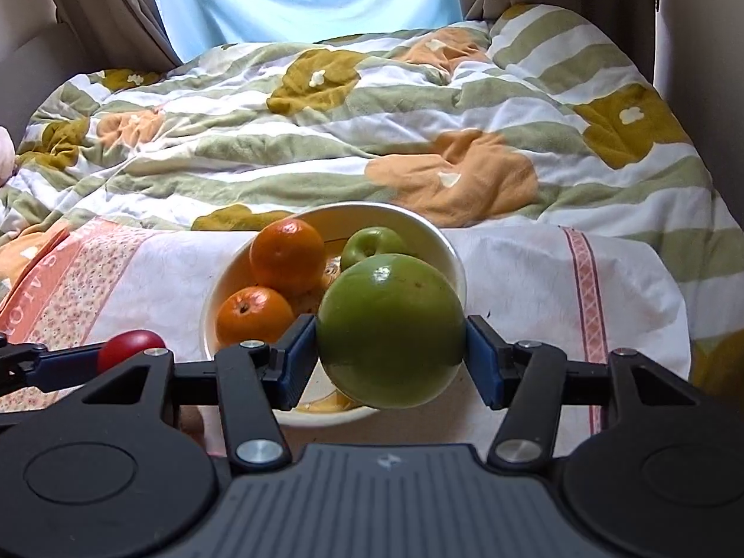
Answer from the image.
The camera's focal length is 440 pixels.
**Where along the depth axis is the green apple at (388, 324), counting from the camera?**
About 11.8 cm.

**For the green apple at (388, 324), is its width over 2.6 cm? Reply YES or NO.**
YES

